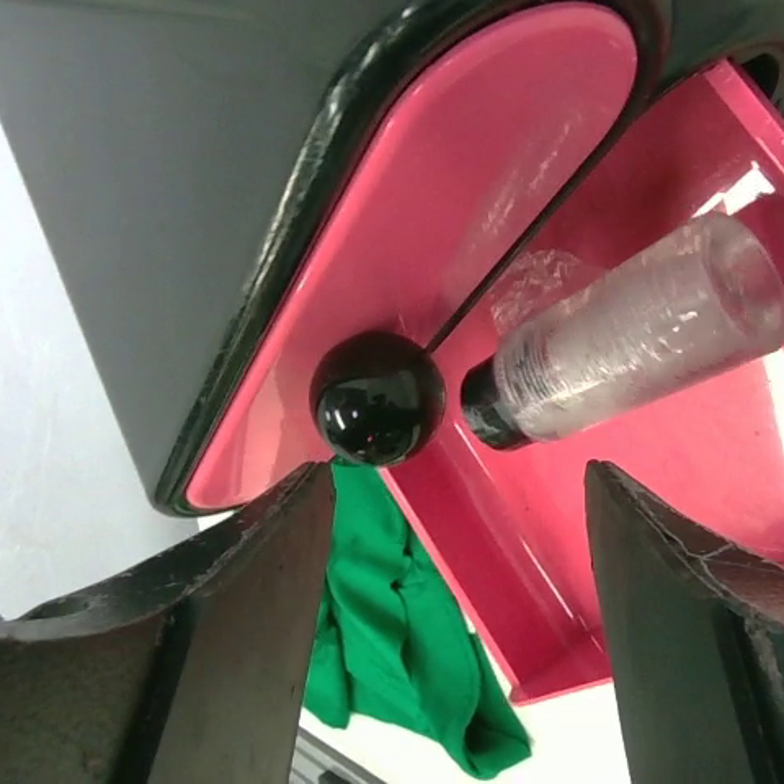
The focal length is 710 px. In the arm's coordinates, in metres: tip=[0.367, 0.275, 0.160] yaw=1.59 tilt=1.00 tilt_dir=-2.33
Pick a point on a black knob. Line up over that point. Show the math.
Black knob: at (376, 383)
Going straight down, the gripper lands at: (596, 428)
Error right in the picture: about -0.018 m
Error up in the picture: about 0.017 m
Picture right, in the arm's axes = (cos(yaw), sin(yaw)) = (cos(1.59), sin(1.59)) = (-0.019, 1.000)
Picture up, in the arm's axes = (-sin(yaw), cos(yaw)) = (-1.000, -0.019)
Move = error right * picture right + error up * picture up = -0.018 * (-0.019, 1.000) + 0.017 * (-1.000, -0.019) = (-0.017, -0.018) m
Target = tip + move = (0.367, 0.275) + (-0.017, -0.018) = (0.350, 0.257) m
Distance to move = sqrt((-0.017)^2 + (-0.018)^2) = 0.025 m
Lined up already (within 0.02 m)? 0.025 >= 0.02, so no
